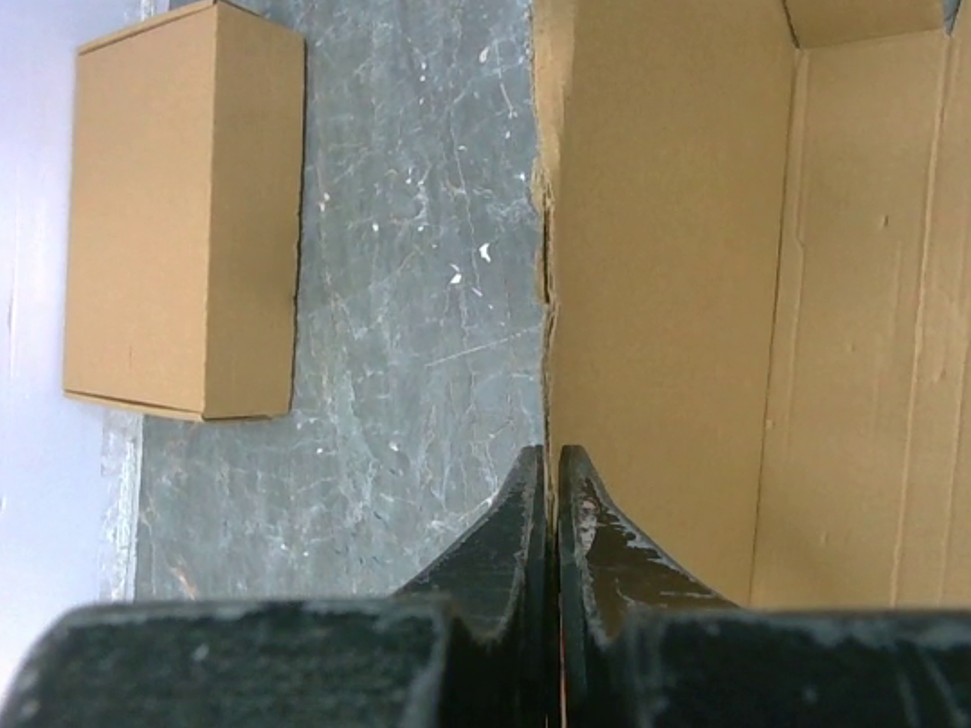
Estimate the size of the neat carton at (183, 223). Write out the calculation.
Physical size ≈ 26.0 cm
Endpoints: (175, 416), (194, 4)
Apparent size = √((194 - 175)² + (416 - 4)²) = 412 px
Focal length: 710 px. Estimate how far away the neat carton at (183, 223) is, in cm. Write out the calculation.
Depth = focal length × physical size / apparent size = 710 × 26.0 / 412 = 44.8 cm
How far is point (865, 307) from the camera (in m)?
0.283
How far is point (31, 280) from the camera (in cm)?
51.4
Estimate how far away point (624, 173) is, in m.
0.172
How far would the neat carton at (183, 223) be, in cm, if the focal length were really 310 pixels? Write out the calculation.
Depth = focal length × physical size / apparent size = 310 × 26.0 / 412 = 19.6 cm
